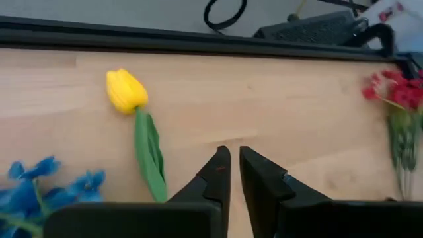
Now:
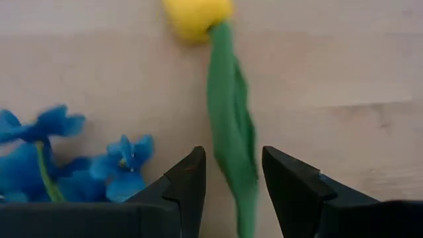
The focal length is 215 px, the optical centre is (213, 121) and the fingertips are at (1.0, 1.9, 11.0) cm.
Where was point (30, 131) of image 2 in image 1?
[34, 172]
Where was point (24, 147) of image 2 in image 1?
[25, 183]
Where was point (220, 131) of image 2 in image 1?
[143, 163]
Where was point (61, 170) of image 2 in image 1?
[46, 195]
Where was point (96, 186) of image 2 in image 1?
[71, 200]
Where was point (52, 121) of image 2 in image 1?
[44, 165]
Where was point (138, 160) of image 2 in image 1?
[96, 184]
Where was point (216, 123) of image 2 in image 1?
[140, 158]
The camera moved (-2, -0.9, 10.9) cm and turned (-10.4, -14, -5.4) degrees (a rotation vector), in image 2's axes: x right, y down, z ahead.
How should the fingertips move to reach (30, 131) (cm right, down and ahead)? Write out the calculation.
Match in image 1: (34, 172)
Lens distortion: small
With the camera's turn undone = (34, 172) rotated by (10.4, 14, 5.4) degrees = (110, 116)
Disparity in x = 110 - 30 = 80 px
Pixels from centre = 110 - 213 = -103 px
Depth = (focal length · move right - pixels from centre · move ahead) / disparity = (215 · (-2) - (-103) · 10.9) / 80 = (-430 - (-1122.7)) / 80 = 692.7 / 80 = 8.7 cm
Right of the camera ≈ -7.6 cm
Down from the camera ≈ 0.4 cm
From the fingertips = (right, down, depth) - fingertips = (-7.6, 0.4, 8.7) - (1.0, 1.9, 11.0) = (-8.6, -1.5, -2.3) cm
Between the fingers? no
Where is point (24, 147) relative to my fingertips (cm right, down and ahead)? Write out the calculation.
Match in image 1: (25, 183)
Lens distortion: small
With the camera's turn undone = (25, 183) rotated by (10.4, 14, 5.4) degrees = (104, 124)
Disparity in x = 104 - 24 = 80 px
Pixels from centre = 104 - 213 = -109 px
Depth = (focal length · move right - pixels from centre · move ahead) / disparity = (215 · (-2) - (-109) · 10.9) / 80 = (-430 - (-1188.1)) / 80 = 758.1 / 80 = 9.5 cm
Right of the camera ≈ -8.5 cm
Down from the camera ≈ 1.1 cm
From the fingertips = (right, down, depth) - fingertips = (-8.5, 1.1, 9.5) - (1.0, 1.9, 11.0) = (-9.5, -0.8, -1.5) cm
Between the fingers? no
